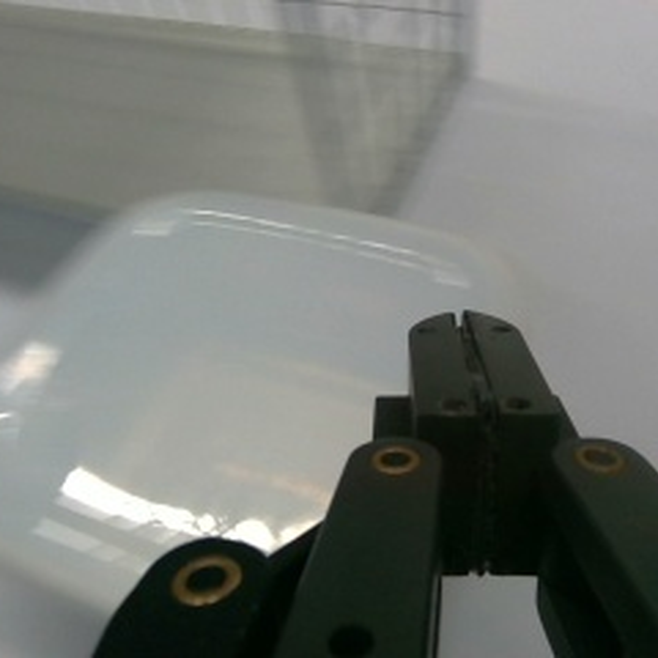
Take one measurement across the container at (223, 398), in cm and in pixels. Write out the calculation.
True span ≈ 16.8 cm
Edges: (31, 569), (357, 214)
Span in pixels = √((357 − 31)² + (569 − 214)²) = 482 px
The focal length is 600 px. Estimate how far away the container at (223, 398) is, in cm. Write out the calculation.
Distance = focal length × true span / span in pixels = 600 × 16.8 / 482 = 20.9 cm
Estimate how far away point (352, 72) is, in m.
0.32
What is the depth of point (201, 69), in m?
0.32
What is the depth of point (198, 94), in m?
0.30
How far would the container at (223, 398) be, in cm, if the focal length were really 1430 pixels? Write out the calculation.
Distance = focal length × true span / span in pixels = 1430 × 16.8 / 482 = 49.8 cm
